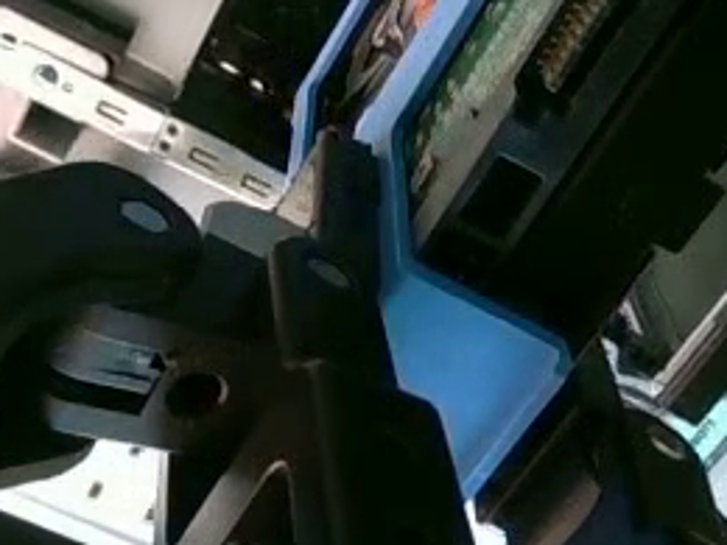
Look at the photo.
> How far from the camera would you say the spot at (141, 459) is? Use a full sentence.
In this image, the depth of the spot at (141, 459) is roughly 700mm.
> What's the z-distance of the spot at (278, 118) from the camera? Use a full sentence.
From where the picture was taken, the spot at (278, 118) is about 456mm away.
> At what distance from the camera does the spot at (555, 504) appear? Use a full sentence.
Relative to the camera, the spot at (555, 504) sits at a depth of 127mm.
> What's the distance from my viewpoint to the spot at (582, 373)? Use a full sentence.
The range from the camera to the spot at (582, 373) is 138mm.
